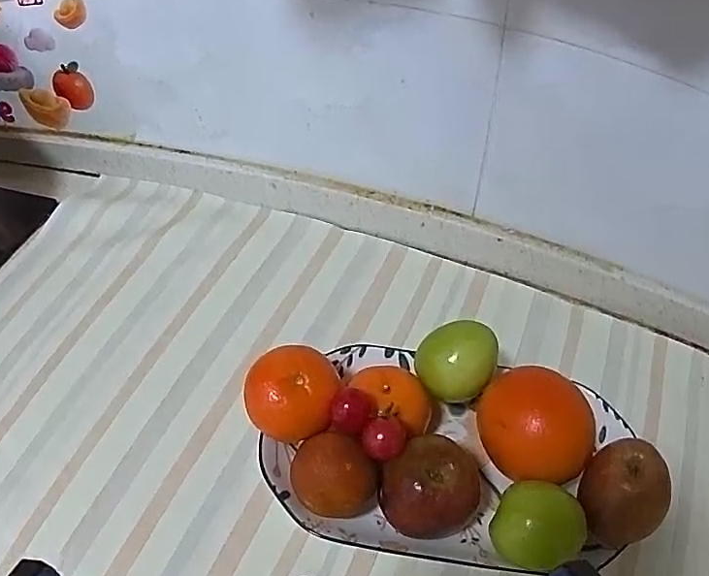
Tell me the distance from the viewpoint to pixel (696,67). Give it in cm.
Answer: 36cm.
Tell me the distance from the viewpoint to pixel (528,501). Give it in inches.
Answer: 13in.
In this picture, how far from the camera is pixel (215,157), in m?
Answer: 0.60m.
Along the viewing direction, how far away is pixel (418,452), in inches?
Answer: 14in.
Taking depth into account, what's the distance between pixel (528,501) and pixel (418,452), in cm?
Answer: 7cm.
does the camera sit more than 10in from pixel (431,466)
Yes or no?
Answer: Yes.
